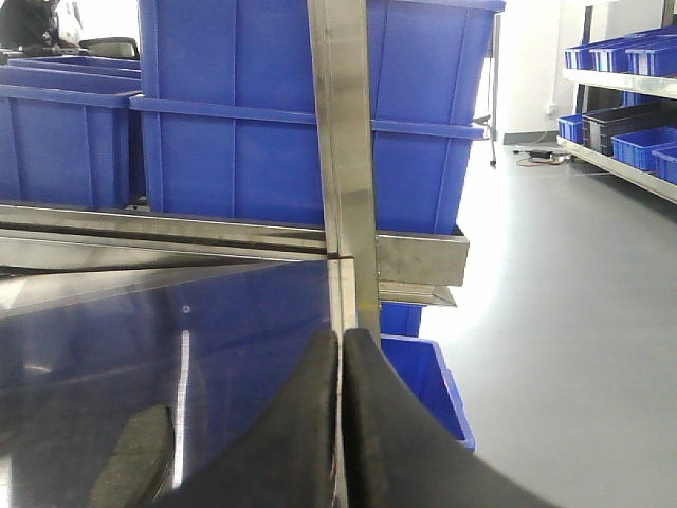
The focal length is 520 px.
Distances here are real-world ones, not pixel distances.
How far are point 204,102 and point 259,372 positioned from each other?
1.313 ft

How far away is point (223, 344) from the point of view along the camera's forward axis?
1.548 feet

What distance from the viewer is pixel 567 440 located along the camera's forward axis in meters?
1.551

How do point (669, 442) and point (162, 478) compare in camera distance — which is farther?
point (669, 442)

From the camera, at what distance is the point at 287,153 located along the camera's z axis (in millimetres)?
707

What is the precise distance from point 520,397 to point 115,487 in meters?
1.659

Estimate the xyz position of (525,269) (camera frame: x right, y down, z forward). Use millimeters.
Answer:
(949, 155, 2671)

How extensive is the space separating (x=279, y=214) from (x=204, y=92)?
0.188m

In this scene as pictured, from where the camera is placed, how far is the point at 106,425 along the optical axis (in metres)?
0.375

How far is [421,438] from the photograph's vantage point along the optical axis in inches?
2.88

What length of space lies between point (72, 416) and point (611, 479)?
4.790 ft

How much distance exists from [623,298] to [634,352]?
0.456m

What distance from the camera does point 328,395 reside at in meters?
0.090

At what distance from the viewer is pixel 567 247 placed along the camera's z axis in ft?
9.537

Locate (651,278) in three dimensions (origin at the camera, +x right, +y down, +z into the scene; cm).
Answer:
(148.0, 18.9, 250.3)

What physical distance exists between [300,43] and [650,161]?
3338mm

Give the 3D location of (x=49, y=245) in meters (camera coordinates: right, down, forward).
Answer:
(-0.363, 0.008, 0.664)

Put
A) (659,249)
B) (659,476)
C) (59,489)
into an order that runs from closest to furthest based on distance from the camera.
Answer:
(59,489) → (659,476) → (659,249)

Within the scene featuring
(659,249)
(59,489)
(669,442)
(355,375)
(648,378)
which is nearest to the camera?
(355,375)

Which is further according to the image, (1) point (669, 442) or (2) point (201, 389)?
(1) point (669, 442)

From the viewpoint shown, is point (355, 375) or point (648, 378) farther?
point (648, 378)

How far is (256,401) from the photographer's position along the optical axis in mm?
391

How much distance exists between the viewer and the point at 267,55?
0.665 m
